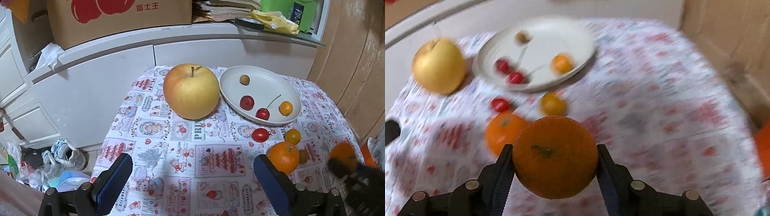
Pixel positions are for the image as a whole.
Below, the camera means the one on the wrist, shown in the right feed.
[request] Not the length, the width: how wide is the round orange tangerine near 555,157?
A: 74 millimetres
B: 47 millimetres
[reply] B
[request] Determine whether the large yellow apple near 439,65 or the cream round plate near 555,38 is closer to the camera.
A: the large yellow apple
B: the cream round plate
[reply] A
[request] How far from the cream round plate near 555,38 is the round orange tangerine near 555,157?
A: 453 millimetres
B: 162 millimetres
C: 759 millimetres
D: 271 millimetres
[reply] D
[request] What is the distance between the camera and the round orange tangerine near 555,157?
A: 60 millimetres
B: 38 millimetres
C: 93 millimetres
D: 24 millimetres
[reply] C
